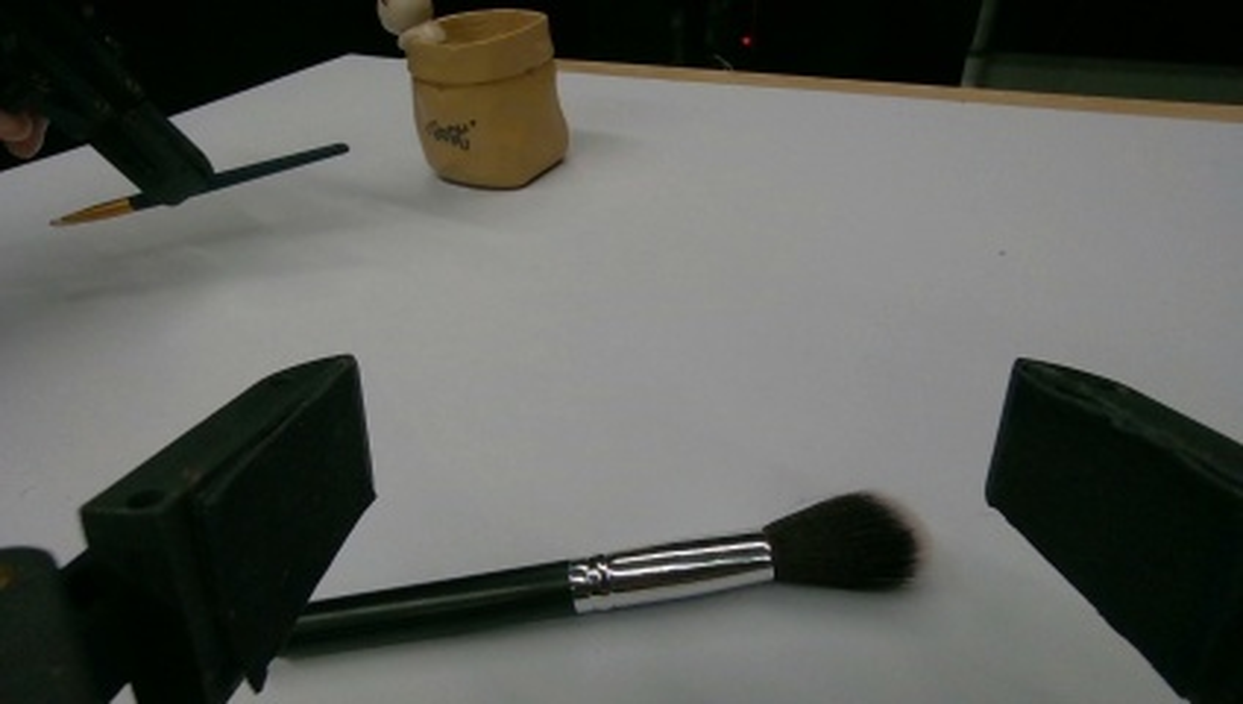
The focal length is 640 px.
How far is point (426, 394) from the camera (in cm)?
22.0
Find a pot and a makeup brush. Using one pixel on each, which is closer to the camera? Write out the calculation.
Pot: at (485, 95), depth ≈ 31.7 cm
Makeup brush: at (617, 573), depth ≈ 14.4 cm
Depths: 14.4 < 31.7
Closer to the camera: makeup brush
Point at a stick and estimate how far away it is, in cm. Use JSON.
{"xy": [221, 177], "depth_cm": 32.2}
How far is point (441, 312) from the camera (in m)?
0.26
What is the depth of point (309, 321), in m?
0.27
